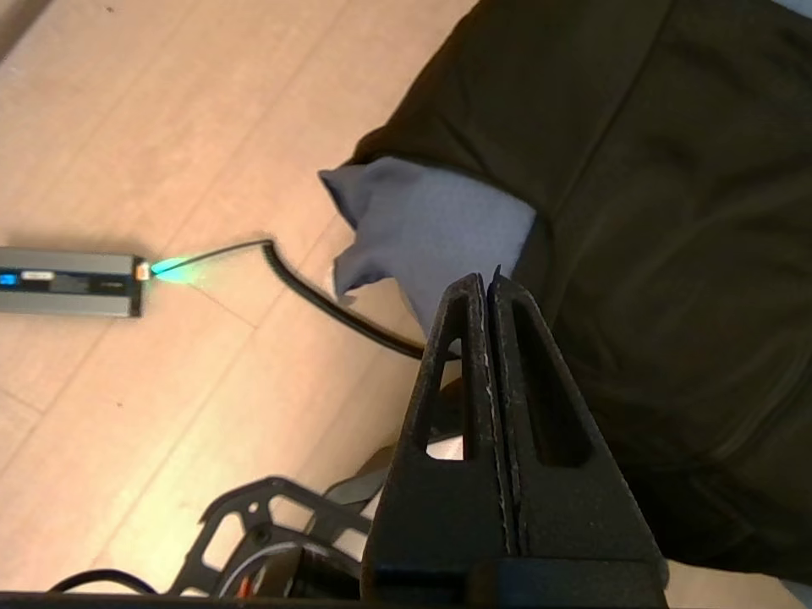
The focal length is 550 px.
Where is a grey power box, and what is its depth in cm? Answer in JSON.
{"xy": [42, 282], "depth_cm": 87.0}
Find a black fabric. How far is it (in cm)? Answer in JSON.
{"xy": [719, 146], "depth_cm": 43.1}
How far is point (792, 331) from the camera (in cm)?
44.9
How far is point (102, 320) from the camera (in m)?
0.92
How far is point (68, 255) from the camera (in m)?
0.88
